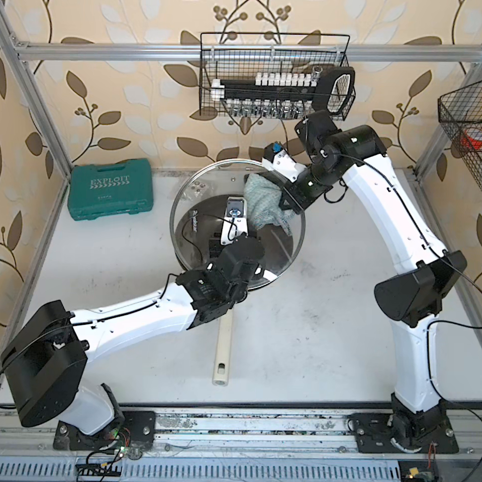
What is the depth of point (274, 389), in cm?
81.9
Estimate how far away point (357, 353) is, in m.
0.864
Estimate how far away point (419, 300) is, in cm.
53.7
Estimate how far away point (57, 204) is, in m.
1.203
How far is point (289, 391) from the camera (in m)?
0.811
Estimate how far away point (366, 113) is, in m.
1.098
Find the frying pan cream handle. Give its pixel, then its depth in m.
(225, 328), 0.789 m
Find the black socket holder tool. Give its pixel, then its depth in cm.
(326, 91), 85.1 cm
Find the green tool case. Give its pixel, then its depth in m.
(125, 185), 1.125 m
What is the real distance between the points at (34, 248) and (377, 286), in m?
0.932
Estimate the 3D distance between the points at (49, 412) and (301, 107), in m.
0.781
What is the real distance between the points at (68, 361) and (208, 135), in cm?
84.0
